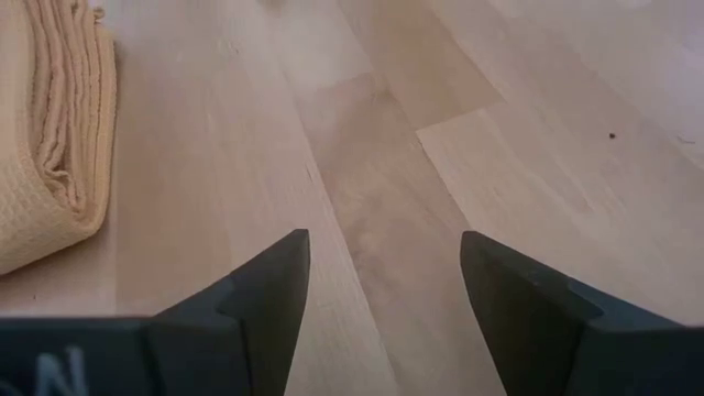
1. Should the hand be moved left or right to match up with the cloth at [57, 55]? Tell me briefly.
In this image, the cloth at [57, 55] sits on the gripper's left.
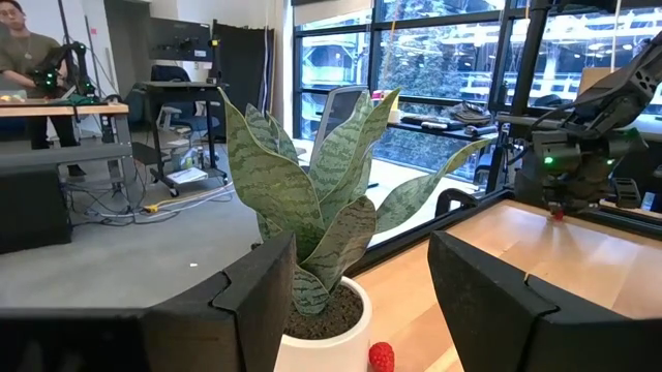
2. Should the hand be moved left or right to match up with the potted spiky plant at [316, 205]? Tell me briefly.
In this image, the potted spiky plant at [316, 205] sits on the gripper's left.
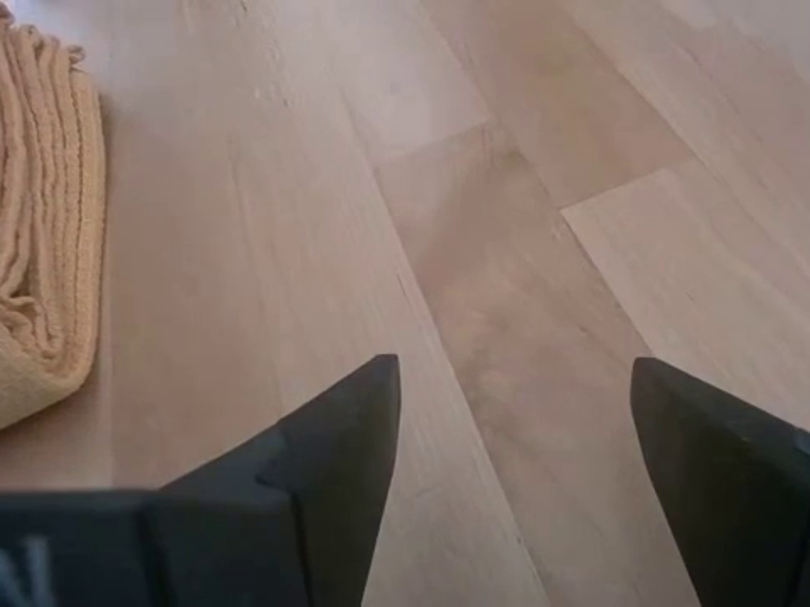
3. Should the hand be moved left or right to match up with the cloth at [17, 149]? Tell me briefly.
In this image, the cloth at [17, 149] sits on the gripper's left.
